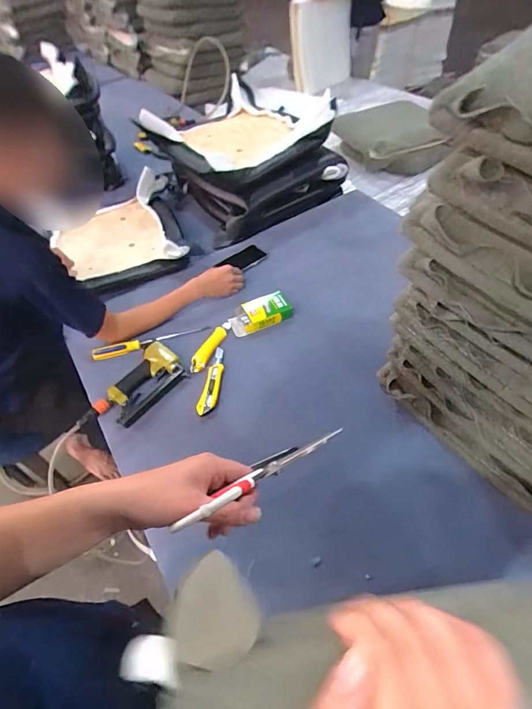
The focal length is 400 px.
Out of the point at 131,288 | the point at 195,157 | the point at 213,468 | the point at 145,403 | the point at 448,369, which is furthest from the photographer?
the point at 195,157

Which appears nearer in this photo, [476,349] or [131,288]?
[476,349]

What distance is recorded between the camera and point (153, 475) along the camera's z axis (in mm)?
412

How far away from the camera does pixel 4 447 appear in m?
1.210

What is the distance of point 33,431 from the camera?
1206mm

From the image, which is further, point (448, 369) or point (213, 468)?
point (448, 369)

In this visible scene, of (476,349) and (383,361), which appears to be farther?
(383,361)

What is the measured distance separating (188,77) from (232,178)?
159.9 cm

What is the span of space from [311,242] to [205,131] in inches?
26.37

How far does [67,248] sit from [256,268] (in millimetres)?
647

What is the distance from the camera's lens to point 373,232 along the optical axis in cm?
125.9

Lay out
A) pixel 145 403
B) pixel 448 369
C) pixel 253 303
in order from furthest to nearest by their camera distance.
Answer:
pixel 253 303
pixel 145 403
pixel 448 369

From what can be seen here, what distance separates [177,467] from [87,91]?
1601 mm

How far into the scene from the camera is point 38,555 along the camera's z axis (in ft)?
1.296

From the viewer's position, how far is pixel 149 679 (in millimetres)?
230

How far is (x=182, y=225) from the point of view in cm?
136.7

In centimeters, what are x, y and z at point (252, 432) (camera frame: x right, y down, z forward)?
(-2.9, 16.7, 85.3)

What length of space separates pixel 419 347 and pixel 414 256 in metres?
0.217

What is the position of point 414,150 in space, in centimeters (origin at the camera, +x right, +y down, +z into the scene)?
(68.3, -94.5, 184.1)

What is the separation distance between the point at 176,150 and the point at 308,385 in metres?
1.067

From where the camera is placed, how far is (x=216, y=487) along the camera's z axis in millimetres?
426

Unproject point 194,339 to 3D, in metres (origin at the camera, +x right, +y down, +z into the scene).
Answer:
(-0.187, -0.039, 1.047)

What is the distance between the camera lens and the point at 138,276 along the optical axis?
123.7 cm
